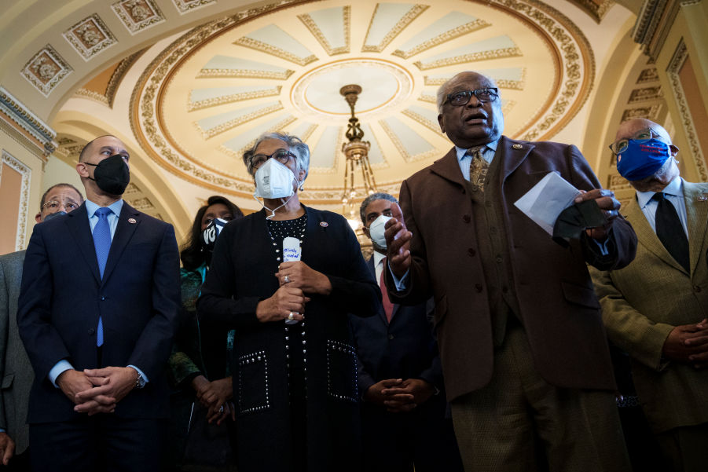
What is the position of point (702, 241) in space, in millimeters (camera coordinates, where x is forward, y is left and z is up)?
(2157, -1229, -20)

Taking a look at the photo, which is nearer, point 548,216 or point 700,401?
point 548,216

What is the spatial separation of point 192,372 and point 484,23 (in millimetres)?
6263

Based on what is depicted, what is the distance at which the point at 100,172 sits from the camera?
7.13 feet

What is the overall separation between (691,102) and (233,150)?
261 inches

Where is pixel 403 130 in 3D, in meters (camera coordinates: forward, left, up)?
(9.67, -0.79, 1.68)

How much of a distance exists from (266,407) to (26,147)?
5000 mm

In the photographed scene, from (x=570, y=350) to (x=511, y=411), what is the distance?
0.22 metres

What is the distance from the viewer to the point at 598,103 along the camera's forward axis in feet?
27.6

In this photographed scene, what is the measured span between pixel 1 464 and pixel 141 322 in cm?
71

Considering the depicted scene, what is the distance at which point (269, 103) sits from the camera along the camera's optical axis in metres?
8.71

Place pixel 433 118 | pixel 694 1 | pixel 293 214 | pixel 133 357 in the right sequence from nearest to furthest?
pixel 133 357, pixel 293 214, pixel 694 1, pixel 433 118

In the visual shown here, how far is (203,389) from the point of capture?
230 centimetres

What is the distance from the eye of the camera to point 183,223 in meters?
10.2

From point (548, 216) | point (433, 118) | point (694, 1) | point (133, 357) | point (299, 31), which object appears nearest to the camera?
point (548, 216)

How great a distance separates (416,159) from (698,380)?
28.3 feet

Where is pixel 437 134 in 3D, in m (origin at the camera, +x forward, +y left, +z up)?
(9.74, -1.34, 1.63)

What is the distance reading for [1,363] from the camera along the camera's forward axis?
7.16 feet

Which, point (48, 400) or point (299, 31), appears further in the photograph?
point (299, 31)

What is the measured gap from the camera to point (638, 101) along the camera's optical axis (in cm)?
804

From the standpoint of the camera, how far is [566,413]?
5.11 ft

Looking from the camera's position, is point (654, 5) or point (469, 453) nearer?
point (469, 453)

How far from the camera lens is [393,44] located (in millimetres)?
7668
